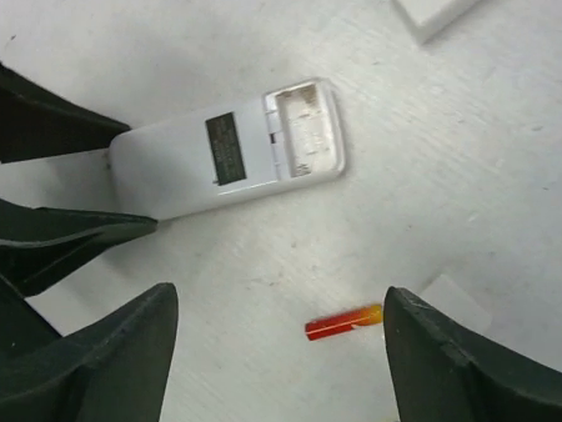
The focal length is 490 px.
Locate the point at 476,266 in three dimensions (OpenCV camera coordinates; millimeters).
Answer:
(98, 28, 243)

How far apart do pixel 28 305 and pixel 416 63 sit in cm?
28.9

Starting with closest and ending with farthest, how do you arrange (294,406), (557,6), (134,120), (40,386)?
(40,386)
(557,6)
(294,406)
(134,120)

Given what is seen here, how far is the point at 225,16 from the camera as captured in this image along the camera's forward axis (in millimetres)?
284

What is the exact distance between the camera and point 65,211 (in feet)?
0.77

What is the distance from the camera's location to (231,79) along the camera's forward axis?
28.4cm

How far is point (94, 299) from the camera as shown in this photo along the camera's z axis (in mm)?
317

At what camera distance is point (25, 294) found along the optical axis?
0.25 m

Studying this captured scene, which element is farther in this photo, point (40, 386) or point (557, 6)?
point (557, 6)

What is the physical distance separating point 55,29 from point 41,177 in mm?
96

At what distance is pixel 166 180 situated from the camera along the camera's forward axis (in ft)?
0.92

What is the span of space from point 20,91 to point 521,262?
0.26 meters

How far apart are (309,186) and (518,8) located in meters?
0.13

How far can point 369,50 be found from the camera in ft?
0.85

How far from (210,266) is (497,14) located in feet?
0.66

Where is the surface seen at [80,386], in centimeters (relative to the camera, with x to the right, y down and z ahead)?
(-3.2, 2.8, 7.8)

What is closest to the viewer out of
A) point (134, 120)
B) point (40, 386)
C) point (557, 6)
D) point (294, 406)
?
point (40, 386)

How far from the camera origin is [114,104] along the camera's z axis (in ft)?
1.01

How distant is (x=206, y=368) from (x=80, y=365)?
0.22 meters

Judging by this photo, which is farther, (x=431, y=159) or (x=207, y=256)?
(x=207, y=256)

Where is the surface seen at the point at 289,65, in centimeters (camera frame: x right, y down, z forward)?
(0.5, -7.9, 27.2)

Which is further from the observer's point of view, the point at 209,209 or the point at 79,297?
the point at 79,297

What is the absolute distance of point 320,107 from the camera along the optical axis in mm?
265
